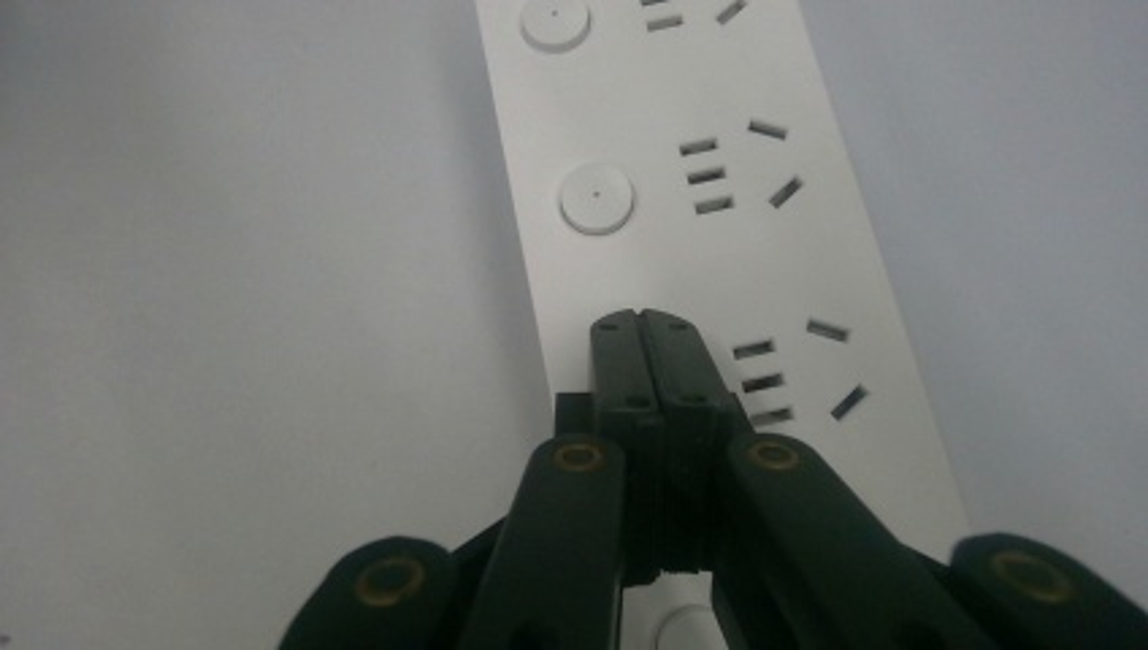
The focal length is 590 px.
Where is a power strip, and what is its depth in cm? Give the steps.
Pixel: (691, 209)
Endpoints: (539, 335), (871, 227)
Size in the image = sqrt((871 - 539)**2 + (335 - 227)**2) = 349 px
Physical size ~ 6.6 cm
Distance from the camera = focal length * physical size / size in the image = 590 * 6.6 / 349 = 11.2 cm
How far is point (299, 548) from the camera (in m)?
0.14
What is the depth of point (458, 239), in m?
0.15
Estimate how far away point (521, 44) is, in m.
0.12
